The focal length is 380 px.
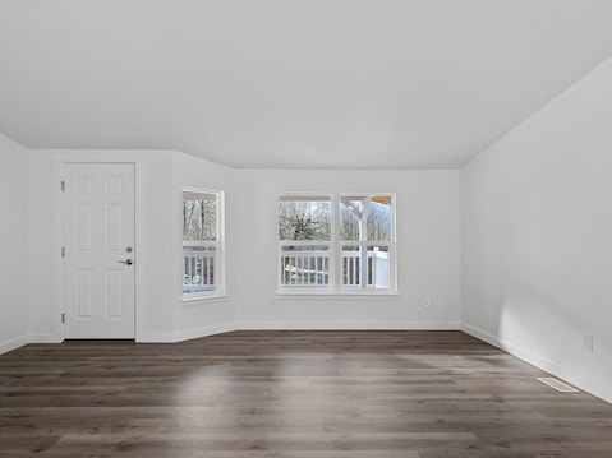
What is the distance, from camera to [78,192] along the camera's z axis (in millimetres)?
4600

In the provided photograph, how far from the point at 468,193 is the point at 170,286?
162 inches

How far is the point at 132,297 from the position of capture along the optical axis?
4.58m

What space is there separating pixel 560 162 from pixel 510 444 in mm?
2481

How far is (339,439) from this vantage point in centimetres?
225

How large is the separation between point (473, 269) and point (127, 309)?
4.44 metres

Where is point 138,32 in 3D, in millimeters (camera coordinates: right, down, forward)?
(-1130, -1319, 2563)

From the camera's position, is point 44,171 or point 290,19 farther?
point 44,171

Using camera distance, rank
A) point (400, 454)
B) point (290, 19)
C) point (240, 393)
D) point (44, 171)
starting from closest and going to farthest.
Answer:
point (400, 454) < point (290, 19) < point (240, 393) < point (44, 171)

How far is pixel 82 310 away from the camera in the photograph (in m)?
4.56

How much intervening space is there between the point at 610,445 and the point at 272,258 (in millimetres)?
3957

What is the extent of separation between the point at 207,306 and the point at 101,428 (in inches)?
106

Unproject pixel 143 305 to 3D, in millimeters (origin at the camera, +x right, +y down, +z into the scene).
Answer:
(-1998, 942, 4586)

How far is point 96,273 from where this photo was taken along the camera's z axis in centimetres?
458

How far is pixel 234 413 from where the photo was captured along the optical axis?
258 cm

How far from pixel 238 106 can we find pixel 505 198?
3086mm

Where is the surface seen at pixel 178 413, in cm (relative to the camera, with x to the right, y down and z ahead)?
(-88, 127, 256)

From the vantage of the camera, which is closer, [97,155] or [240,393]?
[240,393]

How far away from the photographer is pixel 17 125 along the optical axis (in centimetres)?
392

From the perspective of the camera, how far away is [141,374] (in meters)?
3.39

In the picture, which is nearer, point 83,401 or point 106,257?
point 83,401

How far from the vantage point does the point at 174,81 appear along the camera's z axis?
3.18 m

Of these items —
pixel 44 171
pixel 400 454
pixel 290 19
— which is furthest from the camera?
pixel 44 171
